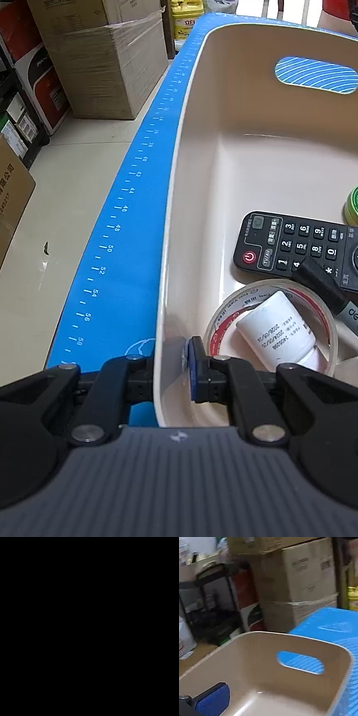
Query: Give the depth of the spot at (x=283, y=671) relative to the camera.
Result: 35.0 cm
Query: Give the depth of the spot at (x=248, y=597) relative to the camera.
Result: 117.5 cm
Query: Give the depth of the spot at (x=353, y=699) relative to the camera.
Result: 32.5 cm
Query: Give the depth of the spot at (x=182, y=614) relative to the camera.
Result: 125.9 cm
